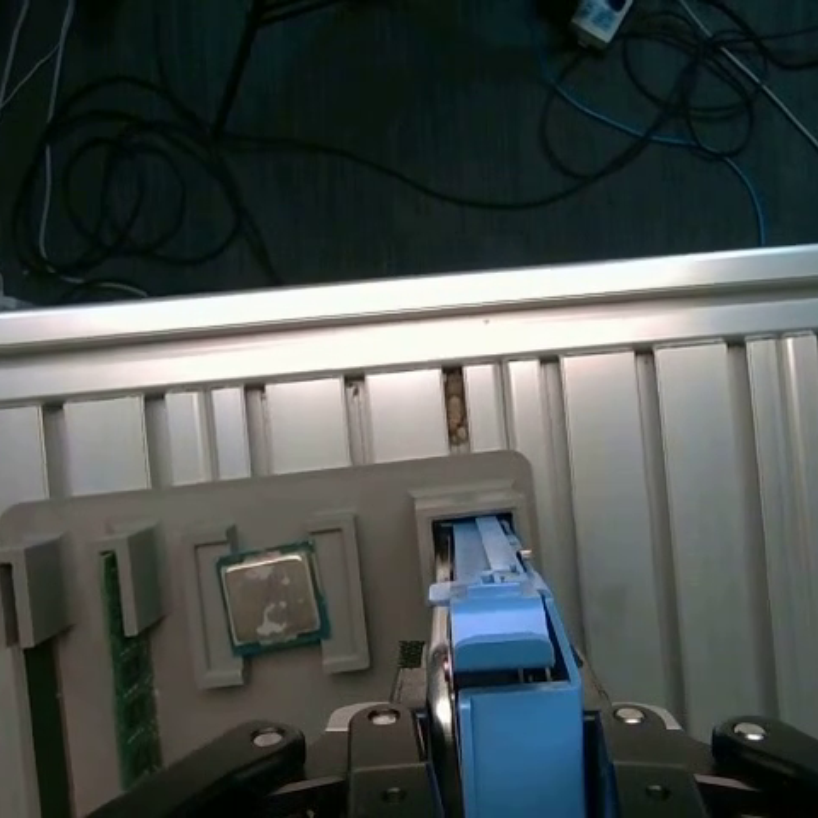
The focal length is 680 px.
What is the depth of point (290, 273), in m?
1.109
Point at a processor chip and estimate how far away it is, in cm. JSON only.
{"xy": [270, 587], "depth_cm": 25.1}
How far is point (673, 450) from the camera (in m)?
0.283
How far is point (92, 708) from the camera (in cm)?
25.8
